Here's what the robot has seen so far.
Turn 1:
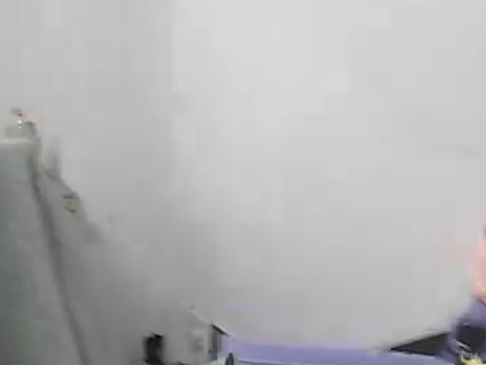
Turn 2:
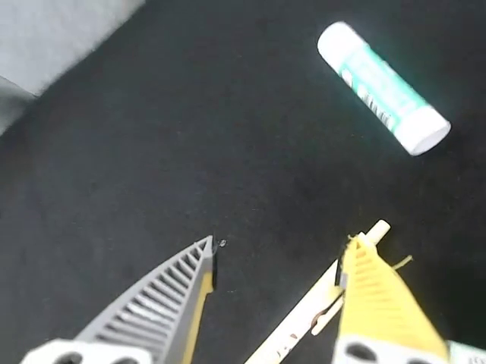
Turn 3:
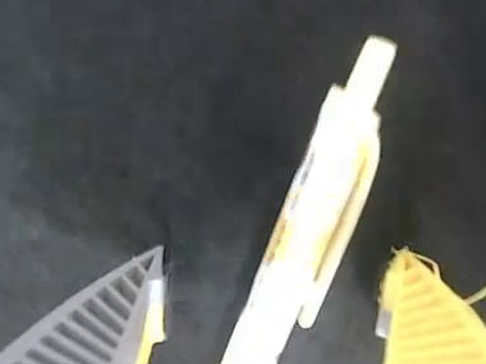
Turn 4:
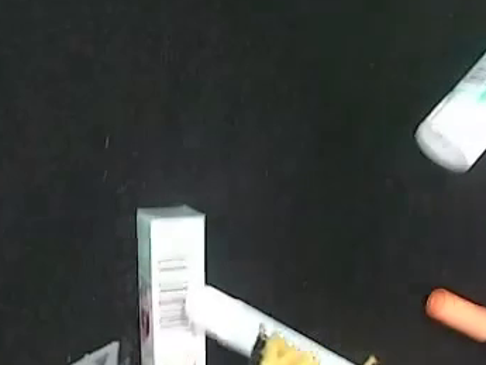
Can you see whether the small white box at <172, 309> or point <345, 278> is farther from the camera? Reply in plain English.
Point <345, 278> is the farther one.

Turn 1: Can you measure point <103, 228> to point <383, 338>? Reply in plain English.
About 144 cm apart.

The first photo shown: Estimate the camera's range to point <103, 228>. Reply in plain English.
The depth is 242 cm.

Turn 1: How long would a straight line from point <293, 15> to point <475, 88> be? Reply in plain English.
Just about 55 cm.

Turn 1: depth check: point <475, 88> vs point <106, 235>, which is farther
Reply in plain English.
Point <106, 235>, by depth.

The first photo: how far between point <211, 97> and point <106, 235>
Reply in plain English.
Estimated: 84 cm.

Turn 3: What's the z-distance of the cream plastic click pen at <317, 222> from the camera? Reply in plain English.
It's roughly 12 cm from the lens.

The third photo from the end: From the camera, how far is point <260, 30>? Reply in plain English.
25 cm.

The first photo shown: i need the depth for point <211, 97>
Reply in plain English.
It's about 183 cm away.

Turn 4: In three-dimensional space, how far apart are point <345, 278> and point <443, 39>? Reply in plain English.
Roughly 9 cm.

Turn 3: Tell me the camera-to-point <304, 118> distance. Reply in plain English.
Its depth is about 12 cm.

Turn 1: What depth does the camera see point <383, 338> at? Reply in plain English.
I'd estimate 125 cm.

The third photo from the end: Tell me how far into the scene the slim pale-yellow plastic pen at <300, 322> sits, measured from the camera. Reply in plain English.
18 cm, roughly.

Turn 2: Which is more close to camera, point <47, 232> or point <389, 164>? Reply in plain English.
I'd say point <389, 164>.

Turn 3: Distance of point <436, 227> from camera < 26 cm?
yep

